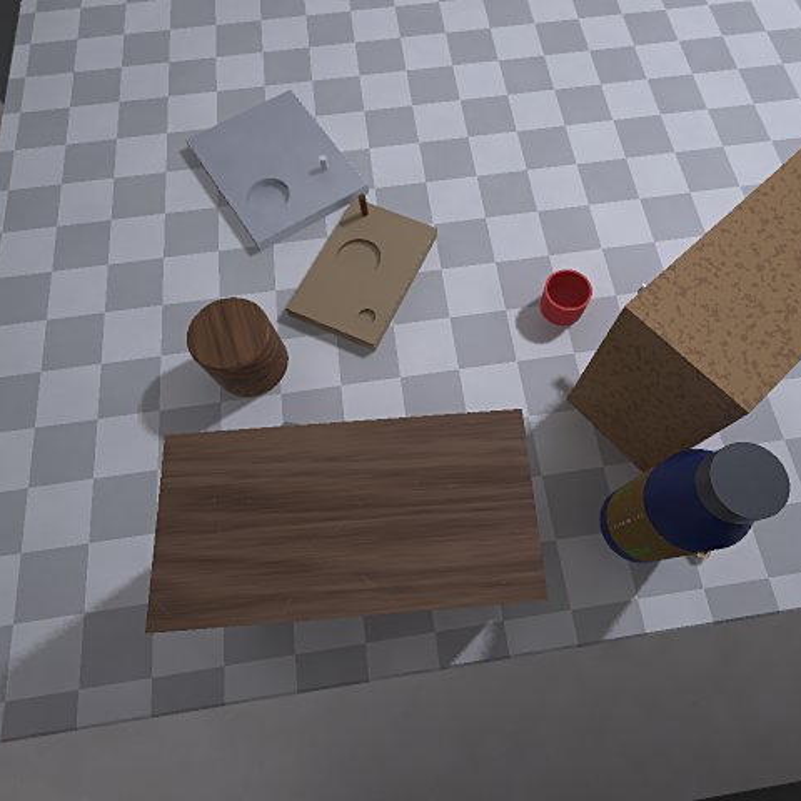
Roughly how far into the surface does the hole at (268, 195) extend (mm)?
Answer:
5 millimeters
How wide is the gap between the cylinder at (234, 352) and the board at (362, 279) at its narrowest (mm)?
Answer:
17 millimeters
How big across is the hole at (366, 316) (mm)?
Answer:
12 millimeters
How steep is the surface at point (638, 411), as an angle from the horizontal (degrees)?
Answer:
90°
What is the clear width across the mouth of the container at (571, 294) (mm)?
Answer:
28 millimeters
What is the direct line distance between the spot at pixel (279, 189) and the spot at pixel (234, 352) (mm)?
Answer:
159 millimeters
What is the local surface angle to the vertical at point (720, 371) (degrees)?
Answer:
90°
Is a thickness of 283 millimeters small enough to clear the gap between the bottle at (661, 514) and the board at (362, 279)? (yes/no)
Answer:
no
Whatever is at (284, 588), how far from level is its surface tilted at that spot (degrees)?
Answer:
0°
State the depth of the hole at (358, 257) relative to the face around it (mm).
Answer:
3 millimeters
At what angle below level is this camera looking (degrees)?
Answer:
69°
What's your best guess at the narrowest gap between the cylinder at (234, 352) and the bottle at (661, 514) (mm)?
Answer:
217 millimeters
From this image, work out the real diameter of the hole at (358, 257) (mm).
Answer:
31 millimeters
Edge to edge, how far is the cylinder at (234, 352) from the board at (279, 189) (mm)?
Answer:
63 millimeters
